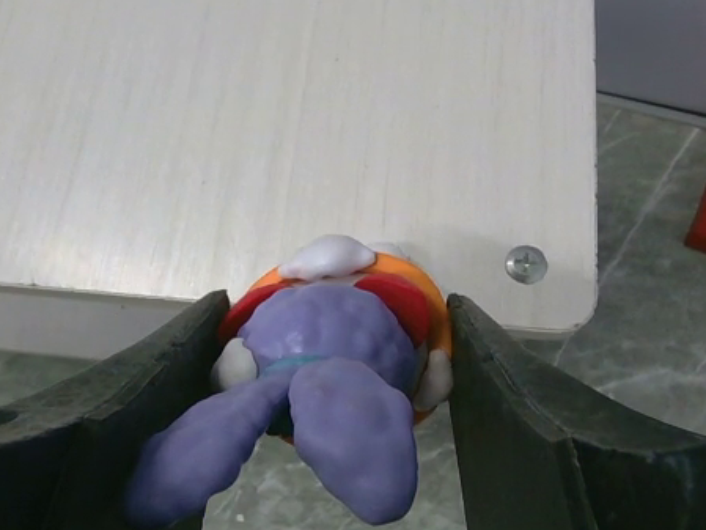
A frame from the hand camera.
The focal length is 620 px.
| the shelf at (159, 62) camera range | 22.2cm. |
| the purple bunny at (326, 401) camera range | 9.0cm. |
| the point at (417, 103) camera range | 20.3cm. |
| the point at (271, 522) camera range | 50.8cm. |
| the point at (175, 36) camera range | 22.5cm. |
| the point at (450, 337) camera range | 13.3cm. |
